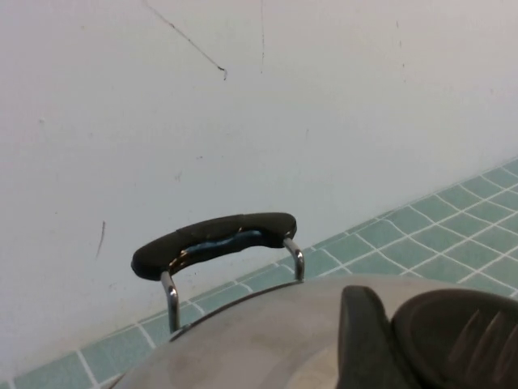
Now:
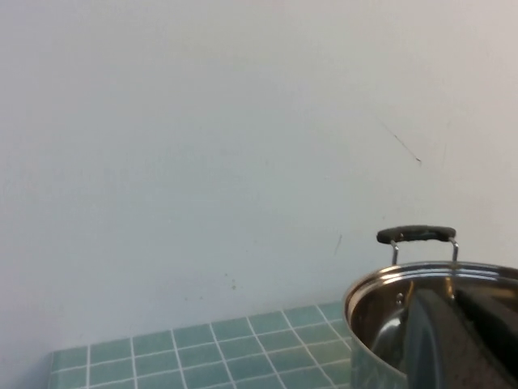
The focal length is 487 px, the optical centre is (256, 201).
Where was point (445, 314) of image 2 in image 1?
on the gripper
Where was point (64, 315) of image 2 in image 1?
out of view
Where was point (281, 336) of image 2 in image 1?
out of view
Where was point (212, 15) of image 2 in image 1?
out of view
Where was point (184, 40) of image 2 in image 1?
out of view
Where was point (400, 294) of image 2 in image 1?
out of view
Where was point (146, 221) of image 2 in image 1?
out of view
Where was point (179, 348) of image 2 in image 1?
out of view
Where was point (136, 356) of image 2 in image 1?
out of view
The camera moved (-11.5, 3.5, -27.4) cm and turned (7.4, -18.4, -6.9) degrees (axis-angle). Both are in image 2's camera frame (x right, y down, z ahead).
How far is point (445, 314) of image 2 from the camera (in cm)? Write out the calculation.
In image 1: it moves with the camera, so can't triangulate
Depth by eye ≈ 9.5 cm
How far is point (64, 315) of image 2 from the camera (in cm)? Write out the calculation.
In image 1: out of view, so can't triangulate
Depth by eye ≈ 59.6 cm
